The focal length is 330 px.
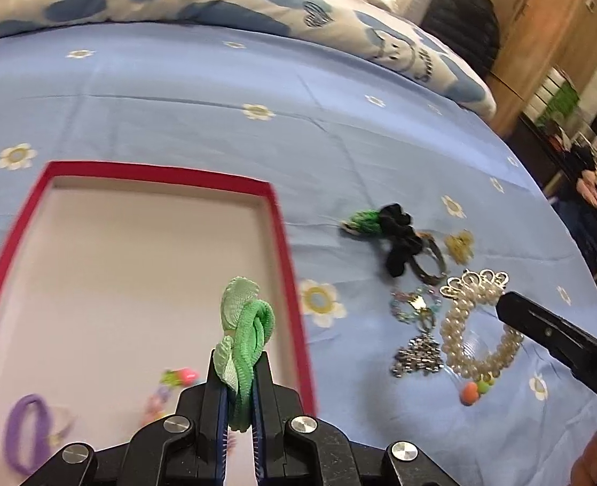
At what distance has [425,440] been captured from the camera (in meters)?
0.214

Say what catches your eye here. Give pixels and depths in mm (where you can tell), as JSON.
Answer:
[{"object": "metal chain", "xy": [416, 356]}, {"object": "purple hair tie", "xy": [25, 433]}, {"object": "green hair tie", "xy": [248, 331]}, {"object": "red-rimmed tray", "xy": [285, 268], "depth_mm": 251}, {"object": "bed", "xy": [448, 144], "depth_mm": 693}]

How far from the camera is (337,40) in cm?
77.0

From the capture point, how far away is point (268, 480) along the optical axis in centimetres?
6.2

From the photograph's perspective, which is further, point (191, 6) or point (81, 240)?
point (191, 6)

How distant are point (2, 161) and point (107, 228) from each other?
167 mm

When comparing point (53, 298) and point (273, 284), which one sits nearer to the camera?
point (53, 298)

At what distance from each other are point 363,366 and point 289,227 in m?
0.144

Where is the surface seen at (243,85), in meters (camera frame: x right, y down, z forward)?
(-0.079, -0.257, 0.488)

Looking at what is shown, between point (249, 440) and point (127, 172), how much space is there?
0.241 meters

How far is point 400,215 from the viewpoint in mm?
352

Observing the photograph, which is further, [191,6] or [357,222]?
[191,6]

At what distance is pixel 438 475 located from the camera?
0.058 meters

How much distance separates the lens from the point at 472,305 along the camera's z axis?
0.188 m

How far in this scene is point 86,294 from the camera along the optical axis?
0.192 m

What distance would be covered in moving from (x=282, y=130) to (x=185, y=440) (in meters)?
0.412

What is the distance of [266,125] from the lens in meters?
0.425

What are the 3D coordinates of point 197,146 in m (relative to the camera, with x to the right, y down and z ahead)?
(-0.108, -0.109, 0.344)
